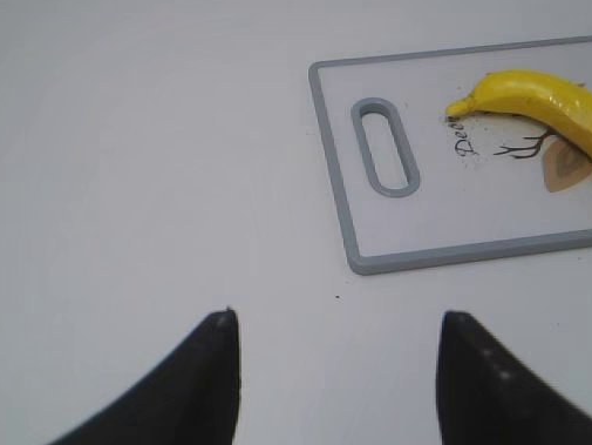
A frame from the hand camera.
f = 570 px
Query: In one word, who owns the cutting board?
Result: Unknown
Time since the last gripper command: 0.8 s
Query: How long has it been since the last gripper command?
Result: It has been 0.8 s since the last gripper command.
Query: Point [436, 302] — depth (millimetres)?
Result: 379 millimeters.
Query: Guess how far the cutting board at [348, 208] is from the lens. I need it in millimetres.
Result: 420 millimeters.
Query: So how far away from us is point [371, 85] in this picture (millimetres)?
Result: 505 millimeters.
Query: Point [231, 172] — depth (millimetres)?
Result: 454 millimeters.
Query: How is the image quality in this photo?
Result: Evenly lit, slightly soft
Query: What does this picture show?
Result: A yellow banana lies on a white cutting board with a grey rim on a pale surface, with two dark gripper fingers at the bottom edge.
